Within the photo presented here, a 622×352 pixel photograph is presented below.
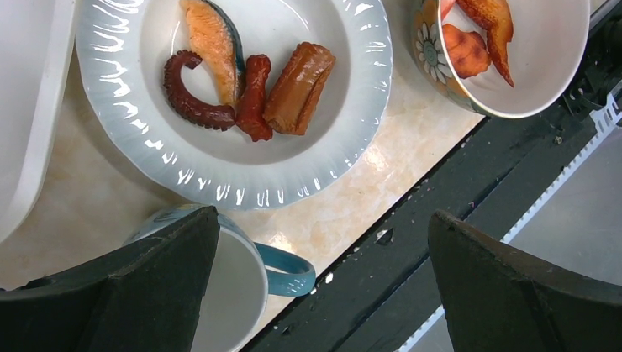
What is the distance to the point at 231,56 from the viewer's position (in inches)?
10.19

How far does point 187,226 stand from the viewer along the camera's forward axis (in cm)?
12.1

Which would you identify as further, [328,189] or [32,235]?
[328,189]

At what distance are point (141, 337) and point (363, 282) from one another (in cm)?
27.4

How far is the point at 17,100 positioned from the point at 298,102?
183mm

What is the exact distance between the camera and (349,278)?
1.101ft

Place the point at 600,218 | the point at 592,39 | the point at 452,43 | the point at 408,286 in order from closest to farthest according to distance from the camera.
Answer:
the point at 452,43, the point at 408,286, the point at 592,39, the point at 600,218

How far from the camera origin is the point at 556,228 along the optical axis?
1.353ft

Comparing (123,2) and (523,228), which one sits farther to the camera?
(523,228)

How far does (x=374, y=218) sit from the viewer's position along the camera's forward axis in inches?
13.28

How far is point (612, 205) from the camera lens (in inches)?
17.29

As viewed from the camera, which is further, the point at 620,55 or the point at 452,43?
the point at 620,55

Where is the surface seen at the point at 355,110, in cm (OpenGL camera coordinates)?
(3.4, 5.0, -27.6)

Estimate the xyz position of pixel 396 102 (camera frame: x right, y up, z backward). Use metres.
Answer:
(0.078, 0.067, -0.328)

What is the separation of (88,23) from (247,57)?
0.334ft

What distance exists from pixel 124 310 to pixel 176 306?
0.03 m

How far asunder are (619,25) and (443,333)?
378mm

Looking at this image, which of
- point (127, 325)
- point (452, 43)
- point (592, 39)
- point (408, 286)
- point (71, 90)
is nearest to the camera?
point (127, 325)

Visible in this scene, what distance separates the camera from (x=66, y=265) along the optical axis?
0.26m

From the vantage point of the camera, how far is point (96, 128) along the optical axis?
254 millimetres

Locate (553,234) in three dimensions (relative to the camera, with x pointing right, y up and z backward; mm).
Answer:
(282, -68, -412)

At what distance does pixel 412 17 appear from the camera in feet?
0.95

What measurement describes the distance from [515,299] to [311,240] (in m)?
0.24
